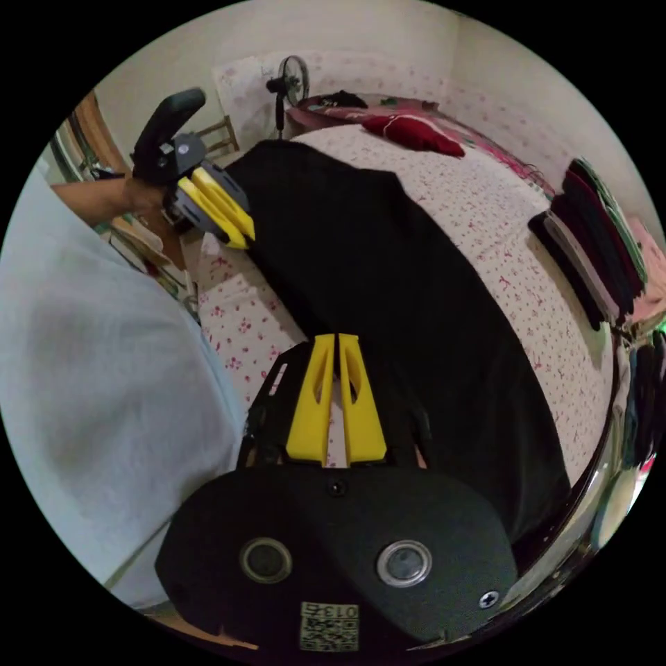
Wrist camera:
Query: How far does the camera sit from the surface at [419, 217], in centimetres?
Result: 28.3 cm or so.
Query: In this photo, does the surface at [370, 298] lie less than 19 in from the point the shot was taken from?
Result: yes
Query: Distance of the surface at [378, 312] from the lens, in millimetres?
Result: Close to 236 mm.
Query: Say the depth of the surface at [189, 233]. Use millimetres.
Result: About 1495 mm from the camera.
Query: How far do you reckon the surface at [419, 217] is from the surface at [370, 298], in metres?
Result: I get 0.195 m.
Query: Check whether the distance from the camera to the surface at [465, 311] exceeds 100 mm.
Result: yes
